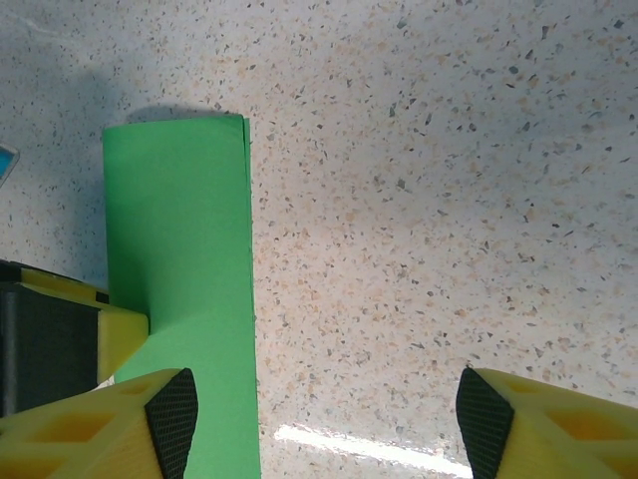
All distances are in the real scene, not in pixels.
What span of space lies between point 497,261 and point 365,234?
0.181ft

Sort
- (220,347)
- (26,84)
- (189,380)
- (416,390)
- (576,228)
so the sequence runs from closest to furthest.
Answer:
(189,380) < (576,228) < (416,390) < (220,347) < (26,84)

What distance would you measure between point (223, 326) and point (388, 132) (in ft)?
0.43

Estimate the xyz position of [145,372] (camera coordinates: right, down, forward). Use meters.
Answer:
(-0.106, 0.078, 0.234)

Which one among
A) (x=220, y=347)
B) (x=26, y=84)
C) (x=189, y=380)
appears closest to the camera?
(x=189, y=380)

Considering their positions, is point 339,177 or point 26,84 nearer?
point 339,177

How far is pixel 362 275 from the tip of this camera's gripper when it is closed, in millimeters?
86

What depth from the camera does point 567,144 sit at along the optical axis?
0.14 meters

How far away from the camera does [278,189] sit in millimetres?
194

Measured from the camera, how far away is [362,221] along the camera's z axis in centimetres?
17.4

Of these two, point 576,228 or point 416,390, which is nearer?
point 576,228

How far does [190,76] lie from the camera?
21.9 centimetres

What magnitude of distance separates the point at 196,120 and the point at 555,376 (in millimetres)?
209

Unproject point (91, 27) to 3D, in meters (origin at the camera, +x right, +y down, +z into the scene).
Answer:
(-0.154, -0.145, 0.259)

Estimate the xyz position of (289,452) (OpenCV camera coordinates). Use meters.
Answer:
(-0.015, 0.104, 0.193)

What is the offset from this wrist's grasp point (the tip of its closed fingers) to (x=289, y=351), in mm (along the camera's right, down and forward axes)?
(-17, 19, 99)

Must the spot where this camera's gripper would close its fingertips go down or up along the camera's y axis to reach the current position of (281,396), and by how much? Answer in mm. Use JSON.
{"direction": "down", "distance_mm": 42}

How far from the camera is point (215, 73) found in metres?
0.21

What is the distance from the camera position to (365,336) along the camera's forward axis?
0.17 meters

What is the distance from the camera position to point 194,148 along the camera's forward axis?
0.714 ft

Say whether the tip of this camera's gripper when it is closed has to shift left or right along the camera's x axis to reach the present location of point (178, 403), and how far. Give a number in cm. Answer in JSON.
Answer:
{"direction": "left", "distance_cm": 3.2}

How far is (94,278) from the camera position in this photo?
26.2 centimetres

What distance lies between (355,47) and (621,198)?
0.397ft

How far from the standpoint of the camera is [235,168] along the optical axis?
206 millimetres

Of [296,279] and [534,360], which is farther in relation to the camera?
[296,279]

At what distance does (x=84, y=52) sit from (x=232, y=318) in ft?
0.70

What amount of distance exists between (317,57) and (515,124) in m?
0.09
